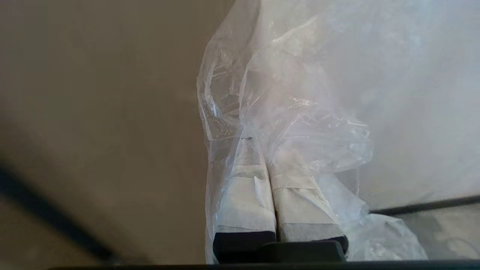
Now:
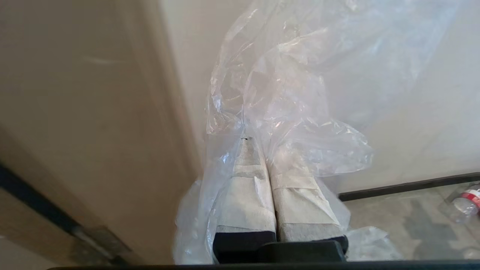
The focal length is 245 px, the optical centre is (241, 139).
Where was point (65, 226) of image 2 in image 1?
[102, 260]
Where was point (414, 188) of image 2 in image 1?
[452, 204]
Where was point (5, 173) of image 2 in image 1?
[48, 210]
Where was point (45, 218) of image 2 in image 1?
[85, 253]
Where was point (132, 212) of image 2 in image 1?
[179, 246]
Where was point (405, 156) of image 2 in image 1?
[451, 174]
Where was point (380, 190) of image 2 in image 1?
[416, 207]
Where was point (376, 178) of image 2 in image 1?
[415, 195]
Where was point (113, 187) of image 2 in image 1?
[166, 223]
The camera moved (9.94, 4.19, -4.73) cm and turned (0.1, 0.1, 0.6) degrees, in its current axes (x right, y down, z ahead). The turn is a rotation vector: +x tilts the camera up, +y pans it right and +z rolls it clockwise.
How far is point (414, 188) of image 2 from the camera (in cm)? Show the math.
Same point in image 1: (452, 204)
Lens distortion: small
Without the rotation = (452, 204) rotated by (-0.1, -0.1, -0.6) degrees = (452, 202)
Parallax in x = 452 - 414 = 38 px
Pixels from centre = 452 - 241 = 211 px
Depth = (focal length × move right - pixels from centre × move ahead) / parallax = (245 × 9.94 - 211 × (-4.73)) / 38 = (2435.3 - (-998.03)) / 38 = 3433.33 / 38 = 90.4 cm
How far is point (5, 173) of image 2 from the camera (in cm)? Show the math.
Same point in image 1: (48, 210)
Lens distortion: small
Without the rotation = (48, 210) rotated by (-0.1, -0.1, -0.6) degrees = (48, 213)
Parallax in x = 48 - 5 = 43 px
Pixels from centre = 48 - 241 = -193 px
Depth = (focal length × move right - pixels from centre × move ahead) / parallax = (245 × 9.94 - (-193) × (-4.73)) / 43 = (2435.3 - 912.89) / 43 = 1522.41 / 43 = 35.4 cm
